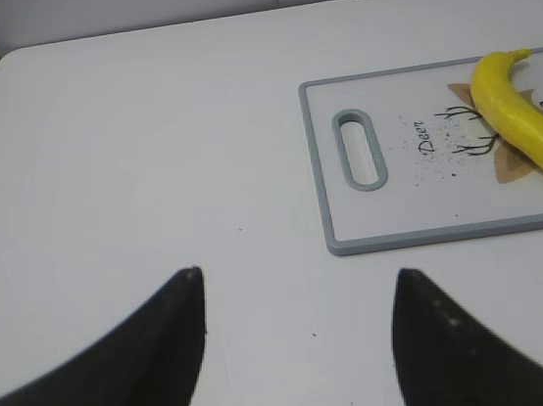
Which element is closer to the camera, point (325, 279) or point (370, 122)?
point (325, 279)

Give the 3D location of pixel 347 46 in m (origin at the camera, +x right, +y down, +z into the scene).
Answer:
(0.094, -0.194, 0.583)

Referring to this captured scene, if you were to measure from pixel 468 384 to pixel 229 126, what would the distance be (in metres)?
0.465

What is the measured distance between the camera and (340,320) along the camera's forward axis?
36.8 cm

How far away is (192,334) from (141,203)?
37.5 cm

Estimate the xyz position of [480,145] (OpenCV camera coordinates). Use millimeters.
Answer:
(199, -55, 449)

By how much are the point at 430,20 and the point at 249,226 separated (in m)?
0.374

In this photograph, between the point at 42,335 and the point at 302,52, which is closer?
the point at 42,335

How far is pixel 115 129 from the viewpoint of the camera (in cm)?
54.1

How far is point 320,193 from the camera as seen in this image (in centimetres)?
43.9

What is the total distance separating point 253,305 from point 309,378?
71 mm

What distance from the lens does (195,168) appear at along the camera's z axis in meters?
0.487

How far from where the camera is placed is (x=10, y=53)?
67.2 cm

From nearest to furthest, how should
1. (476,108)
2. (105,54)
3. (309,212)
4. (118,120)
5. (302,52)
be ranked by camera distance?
(309,212)
(476,108)
(118,120)
(302,52)
(105,54)

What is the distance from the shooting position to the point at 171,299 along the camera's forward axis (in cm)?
10.1

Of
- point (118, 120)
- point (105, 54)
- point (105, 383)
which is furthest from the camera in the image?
point (105, 54)

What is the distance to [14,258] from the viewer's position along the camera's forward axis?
1.464 feet

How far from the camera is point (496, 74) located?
0.460 meters

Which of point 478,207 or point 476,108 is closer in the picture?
point 478,207

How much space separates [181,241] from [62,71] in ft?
1.108

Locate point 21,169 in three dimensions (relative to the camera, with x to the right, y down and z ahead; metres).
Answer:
(-0.262, -0.036, 0.519)

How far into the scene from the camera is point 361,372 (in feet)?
1.125

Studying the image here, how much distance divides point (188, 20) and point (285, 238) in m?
0.402
